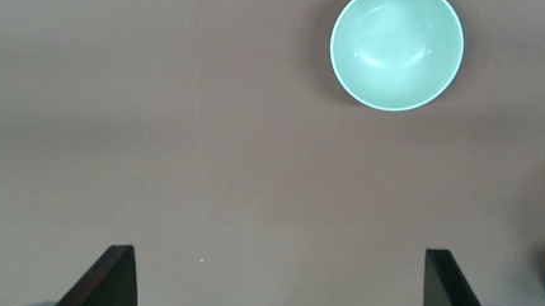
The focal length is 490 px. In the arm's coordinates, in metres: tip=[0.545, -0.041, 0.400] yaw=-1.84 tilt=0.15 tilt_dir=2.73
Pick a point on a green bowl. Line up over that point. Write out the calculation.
Green bowl: pixel (396, 39)
Spot straight below the gripper: (311, 38)
Gap right in the picture ≈ 0.095 m
Gap up in the picture ≈ -0.002 m
Picture right, in the arm's axes = (cos(yaw), sin(yaw)) = (cos(-1.84), sin(-1.84)) = (-0.266, -0.964)
Picture up, in the arm's axes = (-sin(yaw), cos(yaw)) = (0.964, -0.266)
Move = gap right * picture right + gap up * picture up = 0.095 * (-0.266, -0.964) + (-0.002) * (0.964, -0.266) = (-0.027, -0.091) m
Target = tip + move = (0.545, -0.041) + (-0.027, -0.091) = (0.518, -0.132) m
Length of the move = sqrt((-0.027)^2 + (-0.091)^2) = 0.095 m
Lined up before moving (within 0.02 m)? 0.095 >= 0.02, so no
